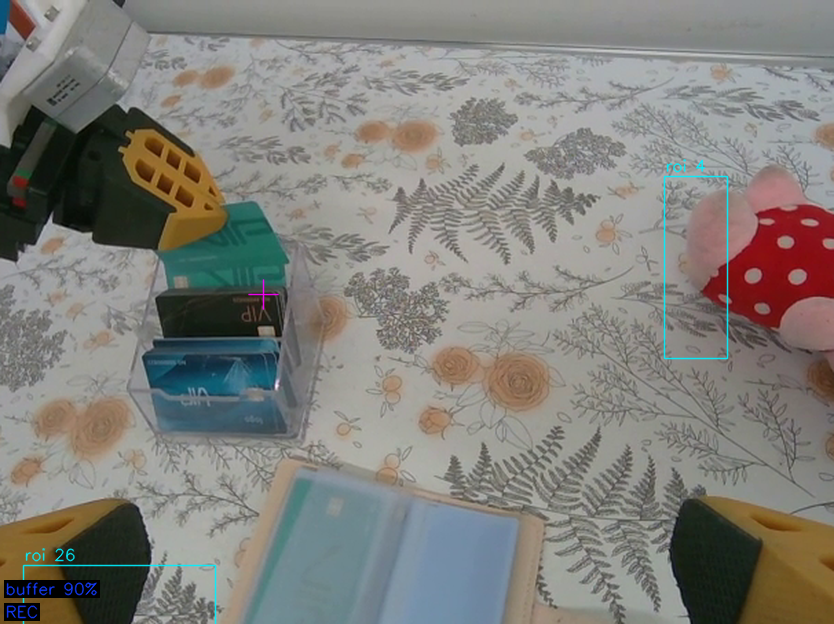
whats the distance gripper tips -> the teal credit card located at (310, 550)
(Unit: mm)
230 mm
